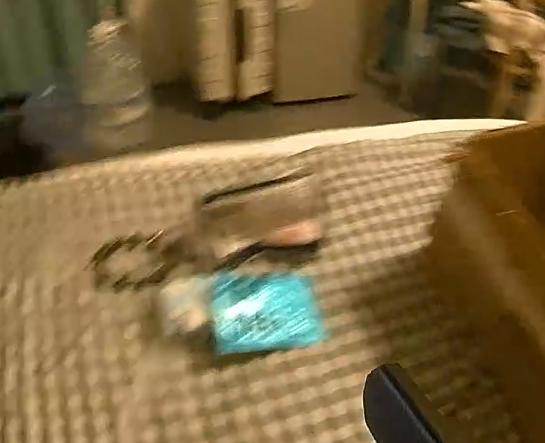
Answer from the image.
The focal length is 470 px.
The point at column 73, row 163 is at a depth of 4.9 feet.
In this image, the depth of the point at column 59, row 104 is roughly 4.7 feet.
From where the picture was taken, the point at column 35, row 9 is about 5.4 feet away.
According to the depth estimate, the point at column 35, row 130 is 4.8 feet from the camera.
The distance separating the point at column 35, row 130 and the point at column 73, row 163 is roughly 0.6 feet.
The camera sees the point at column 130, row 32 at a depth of 6.0 feet.
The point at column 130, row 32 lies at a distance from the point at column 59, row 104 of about 1.9 feet.
